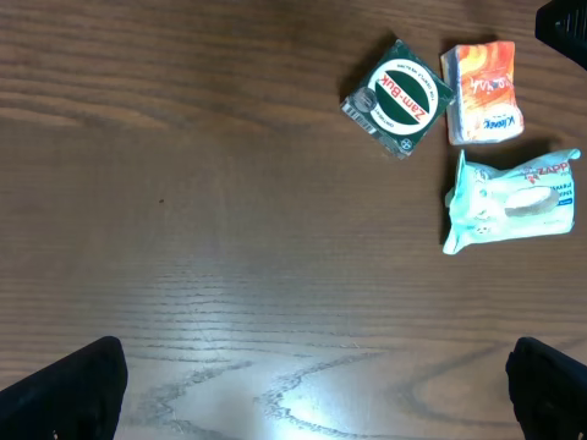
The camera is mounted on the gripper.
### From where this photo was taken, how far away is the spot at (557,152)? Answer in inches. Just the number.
12.1

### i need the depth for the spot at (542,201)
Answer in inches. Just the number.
11.6

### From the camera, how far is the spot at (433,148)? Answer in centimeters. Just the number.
32.3

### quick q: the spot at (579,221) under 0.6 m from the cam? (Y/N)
Y

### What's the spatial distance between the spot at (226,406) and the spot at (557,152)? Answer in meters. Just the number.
0.334

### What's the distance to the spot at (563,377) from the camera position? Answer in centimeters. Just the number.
7.1

